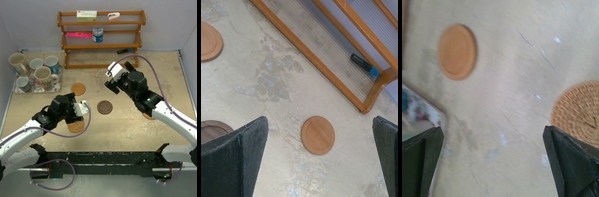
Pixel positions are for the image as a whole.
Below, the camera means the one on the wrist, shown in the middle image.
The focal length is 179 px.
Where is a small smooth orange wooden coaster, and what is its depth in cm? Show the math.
Pixel: (318, 134)
Endpoints: (318, 116), (318, 155)
Size in pixels = 155 - 116 = 39 px
Actual size ≈ 9.1 cm
Distance from the camera = focal length × actual size / size in pixels = 179 × 9.1 / 39 = 41.8 cm
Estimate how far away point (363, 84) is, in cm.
55.4
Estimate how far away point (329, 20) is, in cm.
55.5
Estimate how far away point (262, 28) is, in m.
0.432
